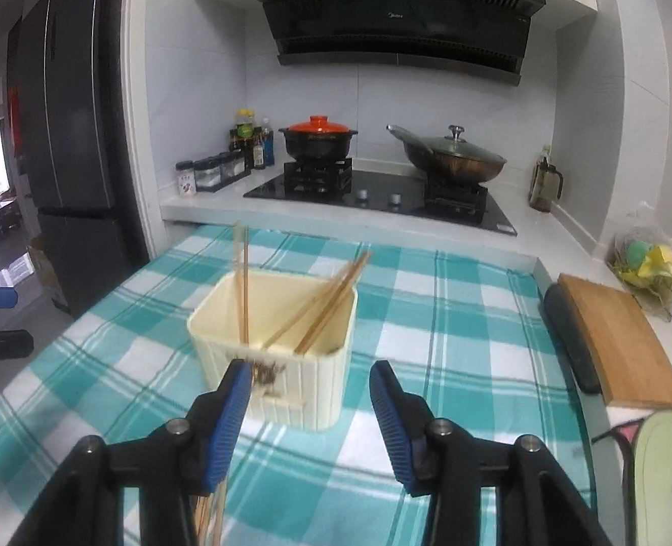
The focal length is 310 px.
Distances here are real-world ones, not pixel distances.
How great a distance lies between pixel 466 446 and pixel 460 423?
308 millimetres

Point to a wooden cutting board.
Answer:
(618, 344)

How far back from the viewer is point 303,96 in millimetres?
1082

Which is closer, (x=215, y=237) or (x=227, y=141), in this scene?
(x=215, y=237)

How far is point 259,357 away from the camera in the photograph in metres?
0.259

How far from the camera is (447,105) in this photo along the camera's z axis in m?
0.970

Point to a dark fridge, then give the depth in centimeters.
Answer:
(66, 146), 72.7 centimeters

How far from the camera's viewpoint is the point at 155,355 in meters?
0.387

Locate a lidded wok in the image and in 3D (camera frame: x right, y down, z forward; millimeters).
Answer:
[453,156], at (301, -292, 709)

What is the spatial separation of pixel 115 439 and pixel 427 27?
121.0 cm

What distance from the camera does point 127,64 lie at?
1.747ft

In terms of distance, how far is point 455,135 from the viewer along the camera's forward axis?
0.797 meters

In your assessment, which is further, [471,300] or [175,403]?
[471,300]

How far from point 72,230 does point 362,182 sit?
114.8 centimetres

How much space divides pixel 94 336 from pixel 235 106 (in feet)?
3.334

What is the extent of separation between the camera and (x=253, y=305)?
36.9 centimetres

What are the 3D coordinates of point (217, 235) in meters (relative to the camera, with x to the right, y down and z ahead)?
(-0.293, -0.094, 0.733)

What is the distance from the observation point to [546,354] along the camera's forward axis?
416mm

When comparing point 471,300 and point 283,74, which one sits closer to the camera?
point 471,300

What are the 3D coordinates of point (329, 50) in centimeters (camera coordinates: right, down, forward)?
(-0.3, -78.2, 89.1)
